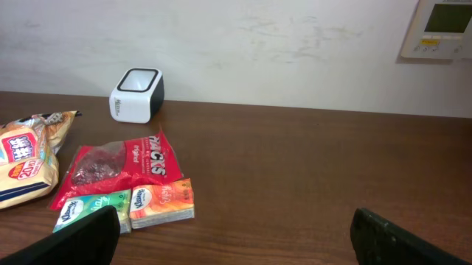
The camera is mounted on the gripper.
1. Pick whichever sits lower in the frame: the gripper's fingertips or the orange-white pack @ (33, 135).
The gripper's fingertips are lower in the frame.
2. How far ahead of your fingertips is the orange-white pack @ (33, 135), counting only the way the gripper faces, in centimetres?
23.9 centimetres more.
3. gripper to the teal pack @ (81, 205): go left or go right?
Should be left.
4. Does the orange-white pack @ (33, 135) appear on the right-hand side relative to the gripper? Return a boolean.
False
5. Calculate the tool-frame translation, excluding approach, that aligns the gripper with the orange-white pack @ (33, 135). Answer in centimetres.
Shift 29.4 centimetres left and 7.7 centimetres down.
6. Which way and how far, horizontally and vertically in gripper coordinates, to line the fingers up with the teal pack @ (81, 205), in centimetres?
Move the gripper 17.9 centimetres left and 12.3 centimetres down.
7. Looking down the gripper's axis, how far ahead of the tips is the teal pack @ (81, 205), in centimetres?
14.3 centimetres from the fingertips.
